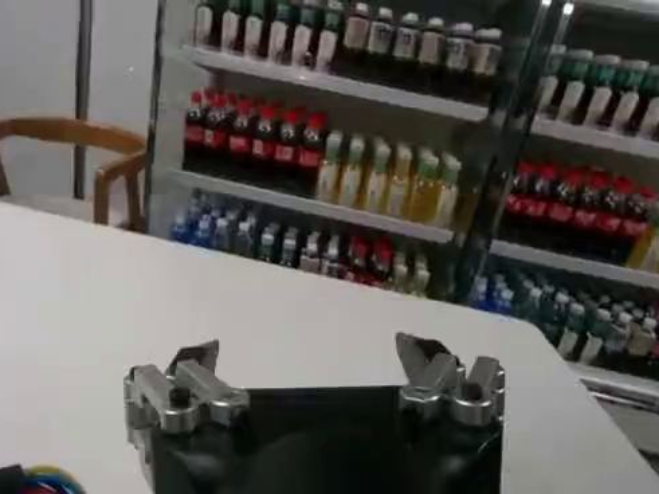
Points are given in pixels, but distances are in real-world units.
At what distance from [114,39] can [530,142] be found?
5.490ft

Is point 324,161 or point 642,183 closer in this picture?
point 324,161

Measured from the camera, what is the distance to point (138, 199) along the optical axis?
4.986 ft

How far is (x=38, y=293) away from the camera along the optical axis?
0.445 metres

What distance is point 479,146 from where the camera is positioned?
4.226 ft

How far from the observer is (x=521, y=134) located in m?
1.178

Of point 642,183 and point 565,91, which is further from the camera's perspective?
point 642,183

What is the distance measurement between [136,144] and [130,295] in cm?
129.2

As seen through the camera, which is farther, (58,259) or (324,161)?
(324,161)

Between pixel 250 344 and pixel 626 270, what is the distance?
1292 mm

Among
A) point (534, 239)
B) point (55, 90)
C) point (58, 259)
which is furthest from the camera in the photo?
point (55, 90)

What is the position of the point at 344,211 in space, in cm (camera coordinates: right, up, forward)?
(4.1, 10.5, 133.5)

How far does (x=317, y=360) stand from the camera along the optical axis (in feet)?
1.464

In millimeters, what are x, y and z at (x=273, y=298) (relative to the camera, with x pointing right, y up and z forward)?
(-71, -64, 550)

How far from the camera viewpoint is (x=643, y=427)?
54.71 inches

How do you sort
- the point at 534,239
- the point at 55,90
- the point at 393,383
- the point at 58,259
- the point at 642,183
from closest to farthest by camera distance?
the point at 393,383 < the point at 58,259 < the point at 534,239 < the point at 642,183 < the point at 55,90

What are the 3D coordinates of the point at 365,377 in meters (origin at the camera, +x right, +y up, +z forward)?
(0.035, -0.129, 0.437)

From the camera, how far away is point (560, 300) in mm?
1417

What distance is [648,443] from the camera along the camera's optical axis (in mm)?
1405

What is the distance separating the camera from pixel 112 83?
6.087 ft

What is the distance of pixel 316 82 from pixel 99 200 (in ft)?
2.357

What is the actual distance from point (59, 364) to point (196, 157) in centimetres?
111.5

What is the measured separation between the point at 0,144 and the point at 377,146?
5.822 feet
